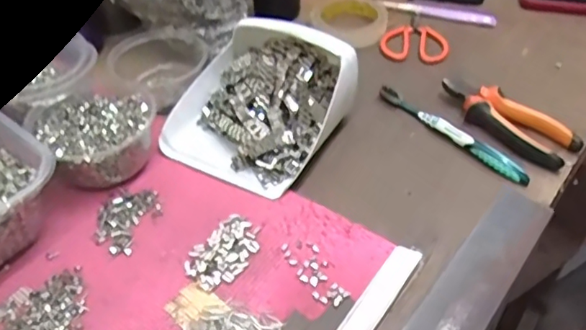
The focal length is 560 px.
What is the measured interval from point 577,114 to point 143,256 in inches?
19.08

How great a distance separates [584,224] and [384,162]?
961 mm

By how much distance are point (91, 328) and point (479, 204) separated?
341 mm

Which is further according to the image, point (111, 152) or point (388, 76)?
point (388, 76)

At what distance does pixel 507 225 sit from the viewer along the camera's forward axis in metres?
0.478

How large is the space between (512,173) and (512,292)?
0.930m

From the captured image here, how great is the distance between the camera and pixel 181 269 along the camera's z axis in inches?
17.89

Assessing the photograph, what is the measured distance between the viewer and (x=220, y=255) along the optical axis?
45.7cm

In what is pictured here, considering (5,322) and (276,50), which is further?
(276,50)

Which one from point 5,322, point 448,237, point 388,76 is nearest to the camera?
point 5,322

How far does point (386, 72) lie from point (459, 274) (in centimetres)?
30.7

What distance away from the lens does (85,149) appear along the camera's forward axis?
49.1 centimetres

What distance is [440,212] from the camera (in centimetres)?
50.3

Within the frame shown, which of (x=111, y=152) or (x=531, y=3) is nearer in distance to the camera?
(x=111, y=152)

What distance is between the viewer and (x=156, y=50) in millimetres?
669

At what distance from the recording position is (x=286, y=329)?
1.359 feet

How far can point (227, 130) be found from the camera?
0.555 m

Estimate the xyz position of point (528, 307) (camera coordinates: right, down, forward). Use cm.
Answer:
(43.4, 26.3, 102.8)

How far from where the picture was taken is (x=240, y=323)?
418 millimetres

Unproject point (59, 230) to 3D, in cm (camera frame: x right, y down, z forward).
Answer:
(-20.5, 5.7, 48.8)

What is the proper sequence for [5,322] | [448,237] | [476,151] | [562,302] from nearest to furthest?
1. [5,322]
2. [448,237]
3. [476,151]
4. [562,302]

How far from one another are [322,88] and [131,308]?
281 millimetres

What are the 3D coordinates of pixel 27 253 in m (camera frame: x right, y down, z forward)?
(-0.224, 0.075, 0.470)
